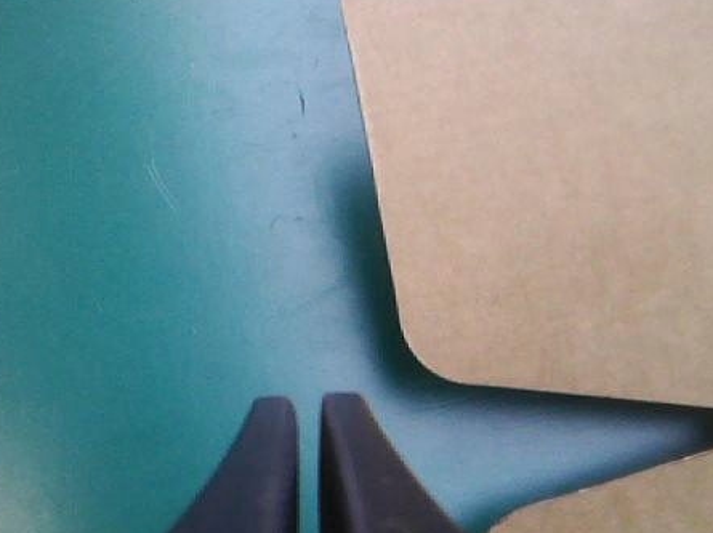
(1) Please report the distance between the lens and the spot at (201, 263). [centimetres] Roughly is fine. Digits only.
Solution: 25
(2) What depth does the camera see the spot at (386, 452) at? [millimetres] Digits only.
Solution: 98
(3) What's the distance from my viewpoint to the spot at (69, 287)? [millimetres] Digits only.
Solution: 244
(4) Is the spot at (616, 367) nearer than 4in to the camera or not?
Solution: No.
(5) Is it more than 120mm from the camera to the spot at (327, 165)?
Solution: Yes.
